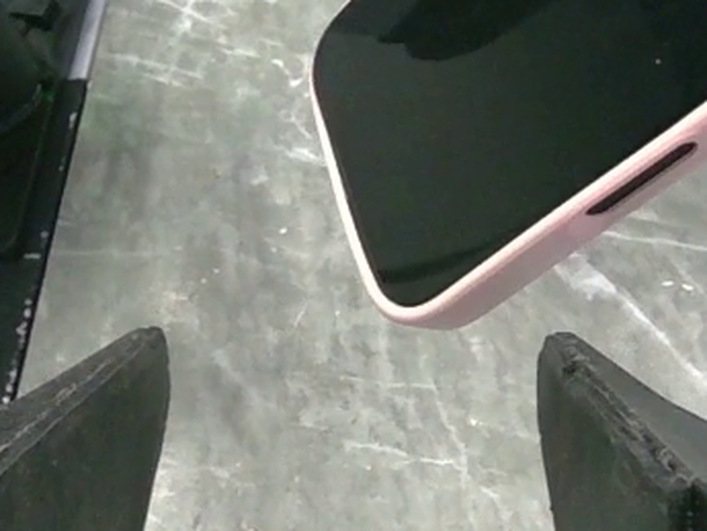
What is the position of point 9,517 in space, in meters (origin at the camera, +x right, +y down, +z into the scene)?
(-0.034, 0.025, 0.089)

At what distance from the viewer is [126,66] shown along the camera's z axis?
0.504 meters

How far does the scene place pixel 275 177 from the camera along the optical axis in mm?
450

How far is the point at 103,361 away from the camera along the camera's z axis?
12.9 cm

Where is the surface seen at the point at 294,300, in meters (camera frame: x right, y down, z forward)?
(-0.027, 0.016, 0.413)

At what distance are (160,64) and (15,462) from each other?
0.436 meters

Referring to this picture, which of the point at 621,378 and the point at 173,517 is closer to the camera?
the point at 621,378

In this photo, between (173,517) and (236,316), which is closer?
(173,517)

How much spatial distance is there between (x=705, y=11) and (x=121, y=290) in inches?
13.73

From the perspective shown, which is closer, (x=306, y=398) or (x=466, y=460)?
(x=466, y=460)

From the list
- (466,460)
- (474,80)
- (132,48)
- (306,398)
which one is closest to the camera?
(474,80)

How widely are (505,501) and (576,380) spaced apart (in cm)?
24.9

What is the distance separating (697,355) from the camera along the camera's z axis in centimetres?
37.2

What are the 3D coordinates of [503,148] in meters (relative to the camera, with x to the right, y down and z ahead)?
(0.025, -0.019, 0.145)

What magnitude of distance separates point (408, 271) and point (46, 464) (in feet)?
0.244

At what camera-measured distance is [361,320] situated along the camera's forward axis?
1.321 ft

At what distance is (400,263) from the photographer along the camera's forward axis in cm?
15.7

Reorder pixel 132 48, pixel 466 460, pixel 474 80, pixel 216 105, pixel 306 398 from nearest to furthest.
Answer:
pixel 474 80, pixel 466 460, pixel 306 398, pixel 216 105, pixel 132 48

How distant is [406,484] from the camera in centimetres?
36.2

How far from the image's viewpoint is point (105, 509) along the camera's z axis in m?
0.119

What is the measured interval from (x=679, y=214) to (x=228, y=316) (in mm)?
214

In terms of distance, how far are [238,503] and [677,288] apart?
0.690ft

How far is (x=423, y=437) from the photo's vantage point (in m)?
0.371
